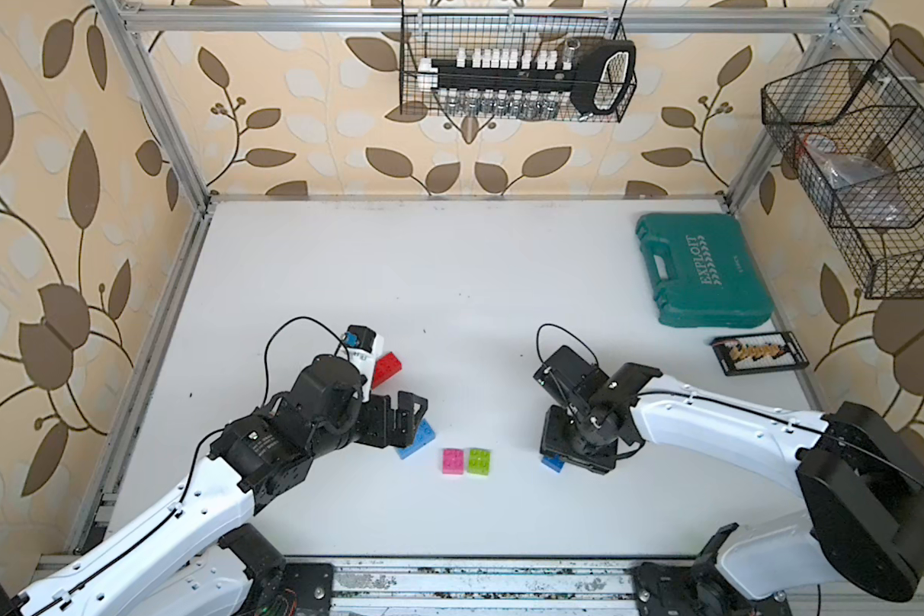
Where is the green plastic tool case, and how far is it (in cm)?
(703, 267), 104.4 cm
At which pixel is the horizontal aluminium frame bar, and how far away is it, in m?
(122, 20), 0.934 m
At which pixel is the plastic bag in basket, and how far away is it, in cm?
(866, 192), 71.3 cm
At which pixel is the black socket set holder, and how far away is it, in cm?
(592, 76), 84.4 cm
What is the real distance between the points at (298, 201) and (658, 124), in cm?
76.4
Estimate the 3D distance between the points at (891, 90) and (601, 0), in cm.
43.6
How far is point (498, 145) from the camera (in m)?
1.154
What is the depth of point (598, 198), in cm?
125.5
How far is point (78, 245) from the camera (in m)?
0.871
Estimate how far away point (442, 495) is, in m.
0.856
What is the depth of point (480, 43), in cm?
95.4
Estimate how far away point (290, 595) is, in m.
0.750
